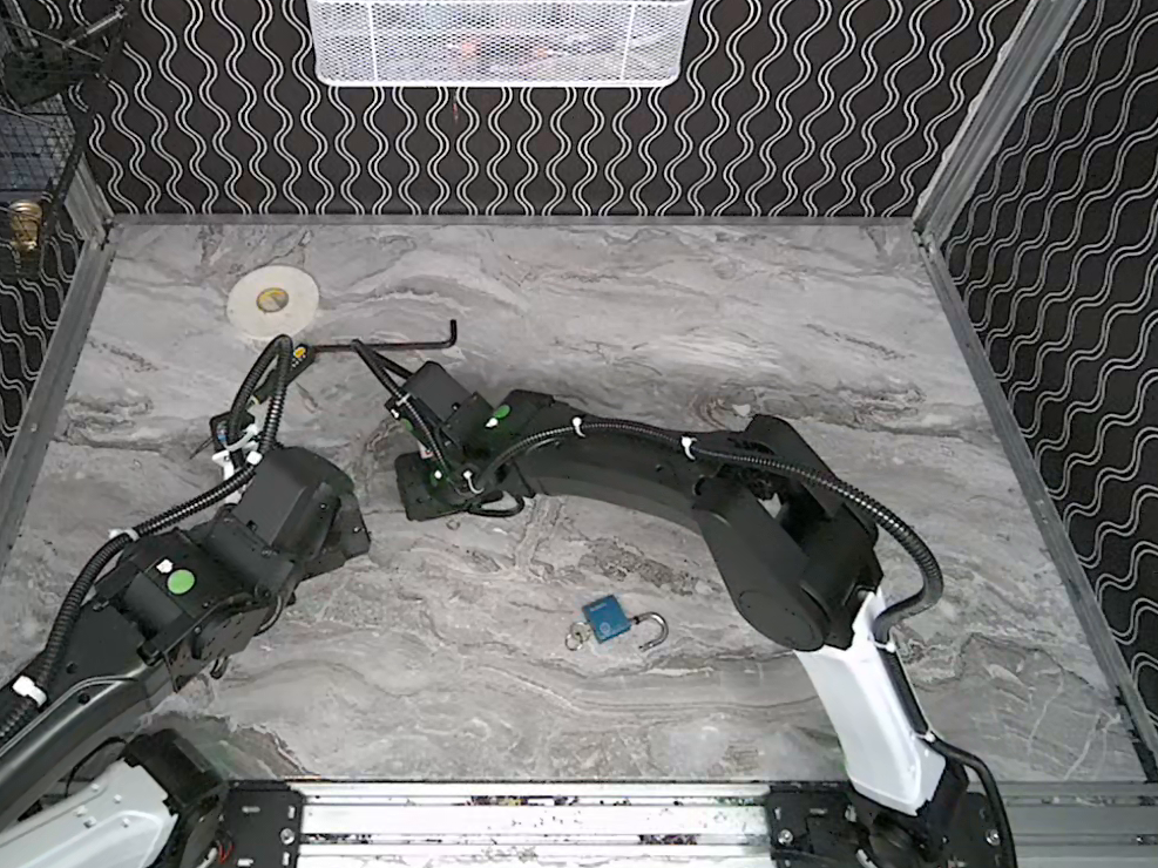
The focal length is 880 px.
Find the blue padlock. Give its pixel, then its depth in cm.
(607, 618), 87.4 cm
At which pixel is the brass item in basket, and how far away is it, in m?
(26, 216), 0.827 m
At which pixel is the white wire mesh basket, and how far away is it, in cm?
(492, 12), 61.5 cm
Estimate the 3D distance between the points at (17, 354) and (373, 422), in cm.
45.4
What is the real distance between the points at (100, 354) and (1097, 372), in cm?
113.1
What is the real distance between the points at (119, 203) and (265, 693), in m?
0.73
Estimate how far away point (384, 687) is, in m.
0.84
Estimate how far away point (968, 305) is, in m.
1.19
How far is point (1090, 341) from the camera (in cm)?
92.9
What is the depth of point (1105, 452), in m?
0.93
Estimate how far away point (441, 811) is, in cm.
78.1
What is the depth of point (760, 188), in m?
1.22
